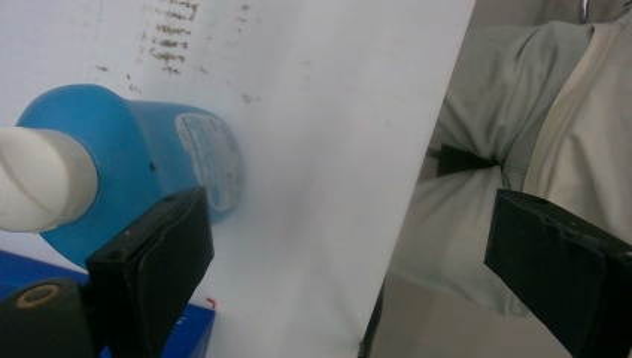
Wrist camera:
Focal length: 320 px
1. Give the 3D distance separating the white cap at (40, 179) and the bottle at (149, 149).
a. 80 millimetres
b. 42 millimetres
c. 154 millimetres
b
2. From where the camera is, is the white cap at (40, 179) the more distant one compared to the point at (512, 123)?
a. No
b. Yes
a
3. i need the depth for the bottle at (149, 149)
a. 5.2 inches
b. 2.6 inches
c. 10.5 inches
a
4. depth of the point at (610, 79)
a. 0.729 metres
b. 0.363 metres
b
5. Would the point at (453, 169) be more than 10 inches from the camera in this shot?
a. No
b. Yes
b
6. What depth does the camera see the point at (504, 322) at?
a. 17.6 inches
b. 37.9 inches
b
